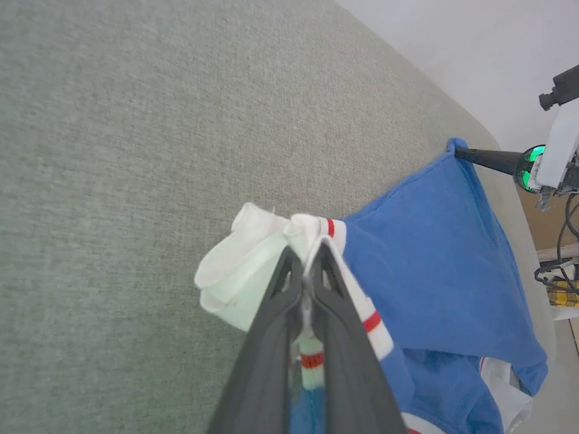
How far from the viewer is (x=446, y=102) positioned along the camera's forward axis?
0.42 m

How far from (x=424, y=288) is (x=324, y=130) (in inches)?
5.42

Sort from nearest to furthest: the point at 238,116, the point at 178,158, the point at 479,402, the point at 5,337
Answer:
the point at 5,337, the point at 178,158, the point at 238,116, the point at 479,402

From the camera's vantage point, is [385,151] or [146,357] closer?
[146,357]

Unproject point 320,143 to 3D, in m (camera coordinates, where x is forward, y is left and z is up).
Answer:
(0.208, -0.022, 0.052)

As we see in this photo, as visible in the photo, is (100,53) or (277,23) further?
(277,23)

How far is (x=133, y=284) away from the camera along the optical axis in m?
0.13

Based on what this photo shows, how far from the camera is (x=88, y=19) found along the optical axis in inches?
5.65

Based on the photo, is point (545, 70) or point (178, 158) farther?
point (545, 70)

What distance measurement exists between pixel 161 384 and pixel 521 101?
2.972 feet

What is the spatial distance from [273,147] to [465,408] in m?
0.22

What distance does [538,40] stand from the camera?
510 mm

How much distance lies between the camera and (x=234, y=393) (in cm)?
5.8

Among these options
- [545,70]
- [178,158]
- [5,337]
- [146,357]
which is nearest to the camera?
[5,337]

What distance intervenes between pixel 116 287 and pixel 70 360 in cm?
2.9

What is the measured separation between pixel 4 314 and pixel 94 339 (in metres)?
0.03

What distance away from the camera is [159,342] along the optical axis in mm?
130

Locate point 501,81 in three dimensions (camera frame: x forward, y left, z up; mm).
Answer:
(615, -477, 308)

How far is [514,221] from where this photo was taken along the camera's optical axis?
443 millimetres

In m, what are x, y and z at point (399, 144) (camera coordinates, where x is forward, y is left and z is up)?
(0.274, -0.104, 0.069)

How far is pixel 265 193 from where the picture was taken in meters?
0.17

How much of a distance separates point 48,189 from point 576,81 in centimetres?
37.8

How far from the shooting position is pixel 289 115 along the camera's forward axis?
0.648ft
